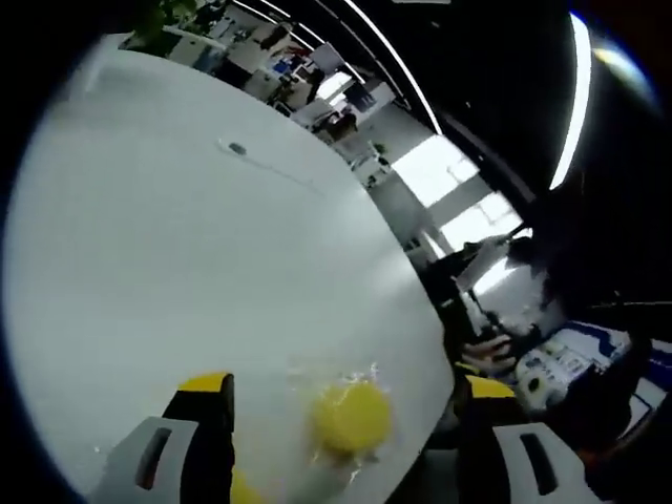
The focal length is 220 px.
range to the surface at 441,213	14.0 feet
depth difference (the surface at 475,149 farther than the surface at 368,107)	2.3 feet
the surface at 446,183 observed depth	13.8 feet
the surface at 441,332 depth (from camera)	2.2 feet
farther from viewpoint the surface at 322,204 vs the surface at 297,111	the surface at 297,111
direct distance the surface at 322,204–the surface at 297,111	7.0 feet
